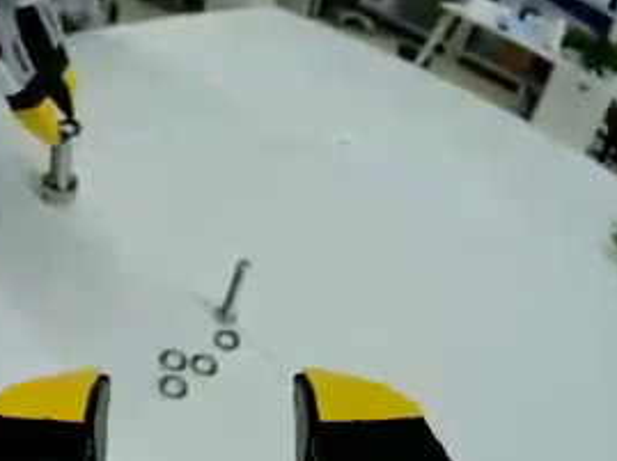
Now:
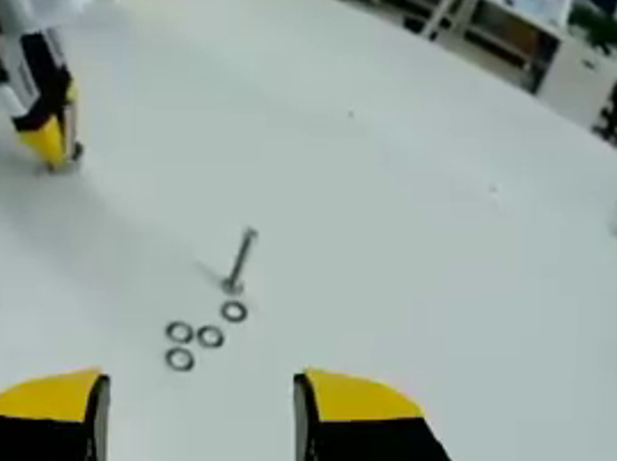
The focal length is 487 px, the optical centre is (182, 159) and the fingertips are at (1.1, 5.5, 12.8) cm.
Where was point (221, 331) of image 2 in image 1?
[214, 359]
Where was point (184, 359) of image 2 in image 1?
[178, 387]
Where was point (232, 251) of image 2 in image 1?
[225, 280]
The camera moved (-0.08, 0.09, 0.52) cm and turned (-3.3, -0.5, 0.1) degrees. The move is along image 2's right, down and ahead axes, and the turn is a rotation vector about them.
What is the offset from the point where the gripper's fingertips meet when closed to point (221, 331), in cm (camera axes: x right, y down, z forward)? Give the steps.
Match in image 1: (214, 359)
Lens distortion: too large to triangulate
Depth by eye ≈ 31.8 cm
Right of the camera ≈ 2.6 cm
Down from the camera ≈ 11.8 cm
Offset = (right, down, depth) - fingertips = (2.6, 11.8, 31.8) - (1.1, 5.5, 12.8) = (1.5, 6.3, 19.0) cm
Would closing now pinch that exact spot? no
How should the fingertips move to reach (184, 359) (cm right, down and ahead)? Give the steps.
Match in image 1: (178, 387)
Lens distortion: too large to triangulate
Depth by eye ≈ 29.5 cm
Right of the camera ≈ 0.1 cm
Down from the camera ≈ 12.9 cm
Offset = (right, down, depth) - fingertips = (0.1, 12.9, 29.5) - (1.1, 5.5, 12.8) = (-1.0, 7.4, 16.7) cm
Would closing now pinch that exact spot? no
